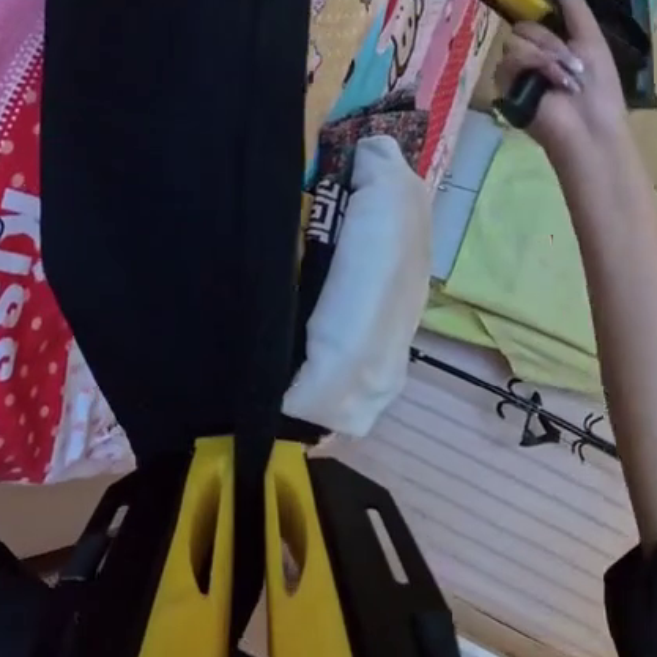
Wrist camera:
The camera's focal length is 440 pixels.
Work out how far the spot at (x=460, y=421) is from the camera's viewpoint. (in meters) Return JSON.
Answer:
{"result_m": 1.66}
How far away does the spot at (x=320, y=169) sit from the point where this was shot? (in meters) Return JSON.
Answer:
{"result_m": 0.45}
Which of these two is further from the camera: the spot at (x=530, y=585), the spot at (x=21, y=372)? Return JSON.
Answer:
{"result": "spot at (x=530, y=585)"}
Which is farther away in this picture, the spot at (x=523, y=259) or the spot at (x=136, y=583)? Return JSON.
Answer:
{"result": "spot at (x=523, y=259)"}
Please report the distance between the lens and the spot at (x=544, y=556). (in meters) Return JSON.
Answer:
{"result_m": 1.51}
How far is the spot at (x=460, y=421) located from the spot at (x=136, y=583)? (in meters) Return JSON.
Answer:
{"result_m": 1.71}
